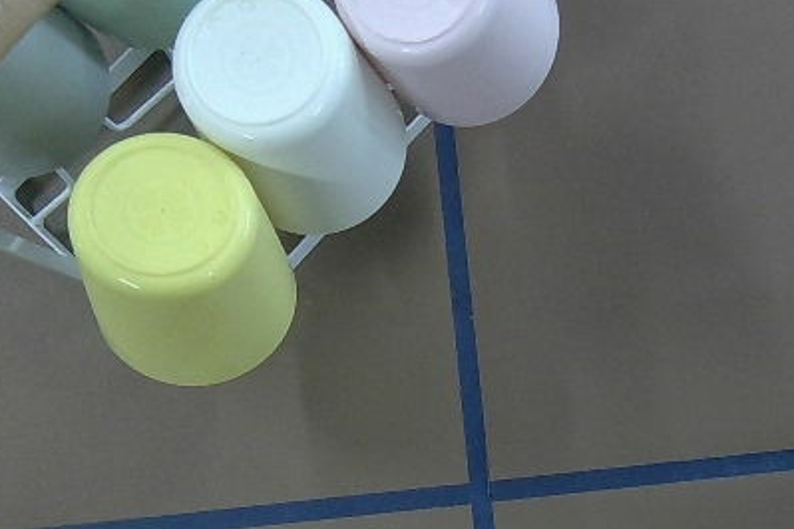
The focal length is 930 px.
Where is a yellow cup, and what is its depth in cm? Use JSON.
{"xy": [176, 241], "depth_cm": 29.1}
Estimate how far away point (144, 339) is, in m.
0.32
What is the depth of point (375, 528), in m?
0.43
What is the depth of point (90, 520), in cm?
43.5
